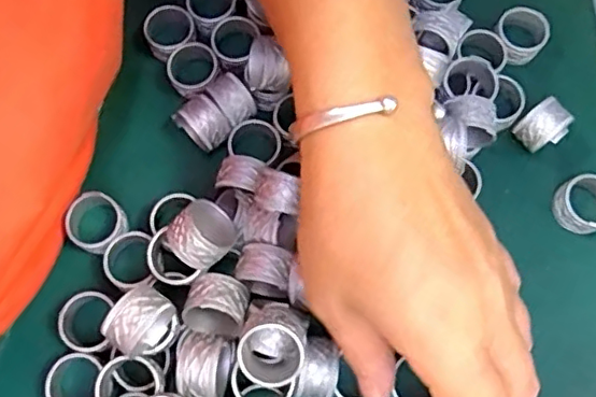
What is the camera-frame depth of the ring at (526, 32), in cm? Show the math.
Edges: (521, 6), (521, 65)
True size across the line of sight ≈ 3.3 cm
Size in the image = 65 − 6 = 59 px
Focal length ≈ 630 px
Distance = focal length × true size / size in the image = 630 × 3.3 / 59 = 35.2 cm
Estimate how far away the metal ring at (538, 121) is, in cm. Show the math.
Edges: (522, 146), (563, 107)
True size across the line of sight ≈ 2.9 cm
Size in the image = √((563 − 522)² + (146 − 107)²) = 57 px
Distance = focal length × true size / size in the image = 630 × 2.9 / 57 = 32.1 cm
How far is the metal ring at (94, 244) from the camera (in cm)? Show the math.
Edges: (71, 243), (117, 202)
True size across the line of sight ≈ 3.0 cm
Size in the image = √((117 − 71)² + (243 − 202)²) = 62 px
Distance = focal length × true size / size in the image = 630 × 3.0 / 62 = 30.5 cm
